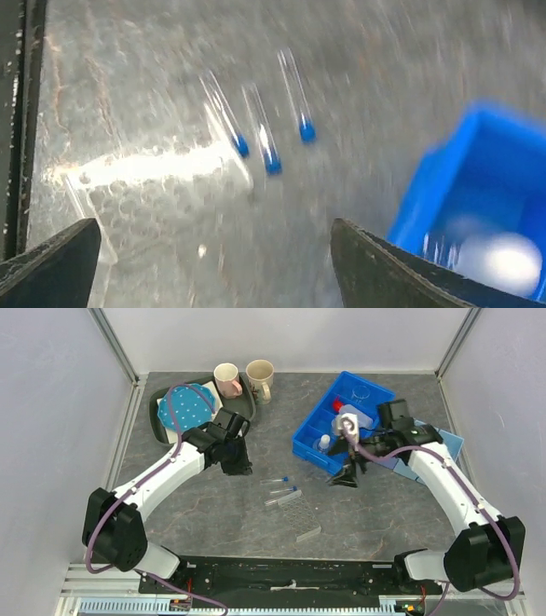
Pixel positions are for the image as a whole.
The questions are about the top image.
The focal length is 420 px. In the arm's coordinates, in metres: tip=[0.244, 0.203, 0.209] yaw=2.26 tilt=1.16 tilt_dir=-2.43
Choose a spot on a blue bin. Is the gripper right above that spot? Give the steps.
Blue bin: at (480, 207)
Spot straight below the gripper: (227, 272)
Error right in the picture ≈ 0.201 m
Error up in the picture ≈ 0.048 m
Picture right, in the arm's axes = (cos(yaw), sin(yaw)) = (cos(2.26), sin(2.26)) = (-0.636, 0.772)
Picture up, in the arm's axes = (-sin(yaw), cos(yaw)) = (-0.772, -0.636)
Move = error right * picture right + error up * picture up = 0.201 * (-0.636, 0.772) + 0.048 * (-0.772, -0.636) = (-0.165, 0.125) m
New position = tip + move = (0.244, 0.203) + (-0.165, 0.125) = (0.079, 0.328) m
Distance to move = sqrt((-0.165)^2 + 0.125^2) = 0.207 m
Lined up (within 0.02 m)? 0.207 >= 0.02, so no
